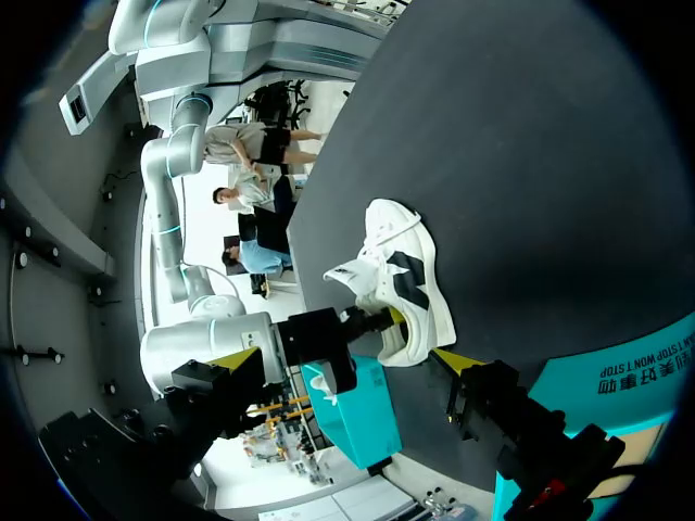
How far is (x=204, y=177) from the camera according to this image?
10.622 feet

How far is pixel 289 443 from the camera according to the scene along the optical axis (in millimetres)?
2540

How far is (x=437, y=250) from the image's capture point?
34.6 centimetres

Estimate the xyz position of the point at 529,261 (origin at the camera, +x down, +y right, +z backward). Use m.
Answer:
(-0.006, 0.219, -0.209)

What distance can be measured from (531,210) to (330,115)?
107.00 inches

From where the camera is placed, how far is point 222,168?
3.408 meters

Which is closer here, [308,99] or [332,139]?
[332,139]

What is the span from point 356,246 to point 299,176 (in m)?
3.002

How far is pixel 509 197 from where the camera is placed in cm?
21.9

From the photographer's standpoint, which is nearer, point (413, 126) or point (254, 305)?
point (413, 126)

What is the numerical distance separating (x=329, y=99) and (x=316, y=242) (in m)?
2.391

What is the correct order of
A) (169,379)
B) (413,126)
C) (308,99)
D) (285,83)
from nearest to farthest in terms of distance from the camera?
(169,379), (413,126), (308,99), (285,83)

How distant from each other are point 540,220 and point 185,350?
43.9cm

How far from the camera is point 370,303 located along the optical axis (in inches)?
13.55

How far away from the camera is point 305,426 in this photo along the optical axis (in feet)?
7.703

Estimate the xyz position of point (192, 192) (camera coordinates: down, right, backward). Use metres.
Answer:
(-1.233, -2.560, -3.096)

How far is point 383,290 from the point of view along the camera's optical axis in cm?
32.8

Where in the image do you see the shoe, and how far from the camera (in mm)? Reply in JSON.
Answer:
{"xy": [402, 284], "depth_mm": 326}
